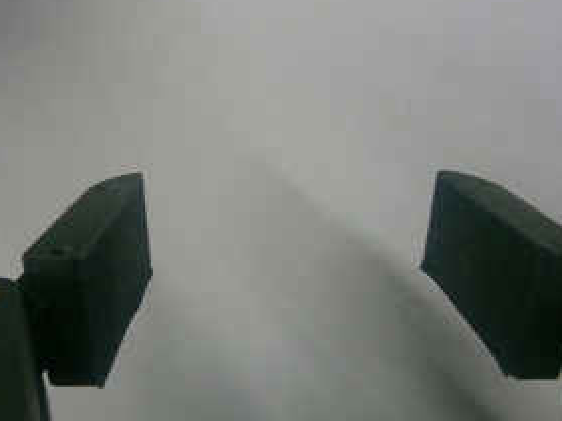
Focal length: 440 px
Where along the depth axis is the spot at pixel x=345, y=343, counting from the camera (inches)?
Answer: 4.9
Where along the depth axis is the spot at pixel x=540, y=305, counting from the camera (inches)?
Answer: 2.9
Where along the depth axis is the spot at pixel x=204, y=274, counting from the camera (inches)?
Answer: 5.6
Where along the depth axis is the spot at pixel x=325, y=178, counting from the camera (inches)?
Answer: 5.8
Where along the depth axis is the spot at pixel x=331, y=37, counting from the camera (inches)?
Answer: 6.9
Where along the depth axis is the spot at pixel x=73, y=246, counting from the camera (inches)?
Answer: 2.7
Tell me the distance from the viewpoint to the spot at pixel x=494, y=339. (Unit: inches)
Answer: 3.3
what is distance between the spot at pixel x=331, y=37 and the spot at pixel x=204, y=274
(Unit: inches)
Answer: 4.2
